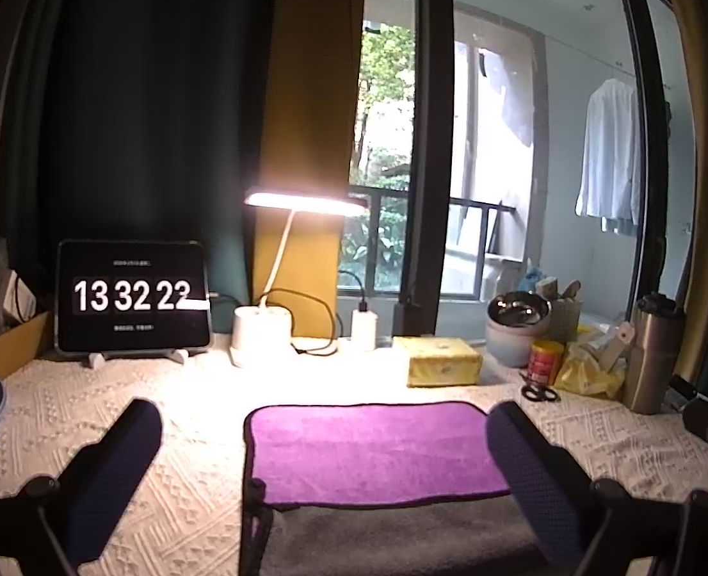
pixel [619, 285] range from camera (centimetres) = 213.4
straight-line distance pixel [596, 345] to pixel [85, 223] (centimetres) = 88.6
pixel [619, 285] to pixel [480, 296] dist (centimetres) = 98.5
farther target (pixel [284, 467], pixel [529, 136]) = pixel [529, 136]
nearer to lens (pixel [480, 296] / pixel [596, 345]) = pixel [596, 345]
